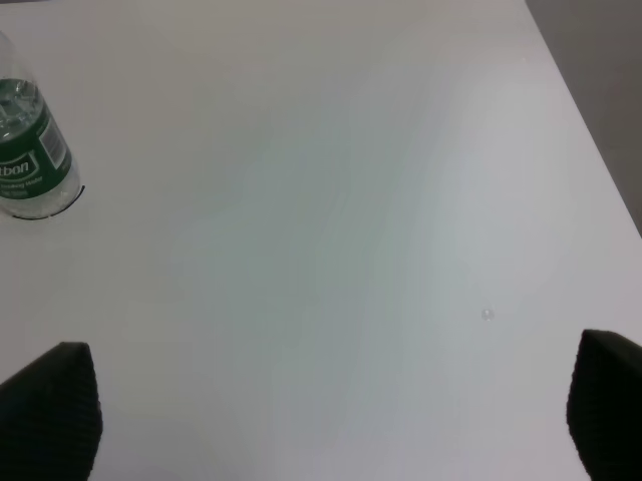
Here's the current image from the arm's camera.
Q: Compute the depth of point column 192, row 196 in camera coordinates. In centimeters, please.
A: about 44 centimeters
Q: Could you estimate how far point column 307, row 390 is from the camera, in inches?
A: about 14 inches
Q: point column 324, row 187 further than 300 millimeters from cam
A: yes
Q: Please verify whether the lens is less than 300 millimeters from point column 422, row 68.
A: no
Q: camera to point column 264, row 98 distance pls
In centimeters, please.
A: about 51 centimeters
